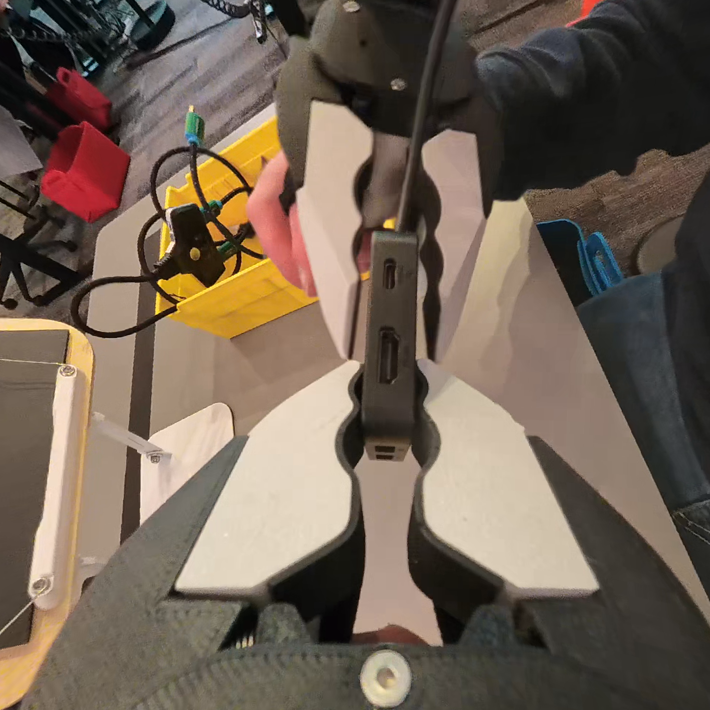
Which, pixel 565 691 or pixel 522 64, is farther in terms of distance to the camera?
pixel 522 64

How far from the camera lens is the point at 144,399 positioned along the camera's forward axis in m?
0.640

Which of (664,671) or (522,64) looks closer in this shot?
(664,671)

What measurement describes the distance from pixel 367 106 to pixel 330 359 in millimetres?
326

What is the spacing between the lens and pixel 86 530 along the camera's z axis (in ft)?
1.947

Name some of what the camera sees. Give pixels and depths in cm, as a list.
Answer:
- yellow plastic bin (242, 282): 47.4 cm
- small black rectangular plastic switch (388, 334): 10.5 cm
- grey flat table (522, 375): 36.2 cm

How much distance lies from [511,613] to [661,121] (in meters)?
0.392

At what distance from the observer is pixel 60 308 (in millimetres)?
2582

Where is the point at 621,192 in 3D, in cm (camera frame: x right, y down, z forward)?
(75.7, -44.6, 112.4)

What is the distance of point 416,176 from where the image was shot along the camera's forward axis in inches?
6.40

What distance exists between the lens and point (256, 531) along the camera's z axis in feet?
0.230

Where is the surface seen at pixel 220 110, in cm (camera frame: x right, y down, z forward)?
(-71.2, -131.1, 246.8)

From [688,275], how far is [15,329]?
0.605 metres

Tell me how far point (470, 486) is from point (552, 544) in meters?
0.018

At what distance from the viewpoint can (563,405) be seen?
1.095 feet

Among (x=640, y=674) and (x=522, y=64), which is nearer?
(x=640, y=674)

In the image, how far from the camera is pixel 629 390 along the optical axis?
1.128ft

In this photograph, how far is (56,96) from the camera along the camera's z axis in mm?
3078
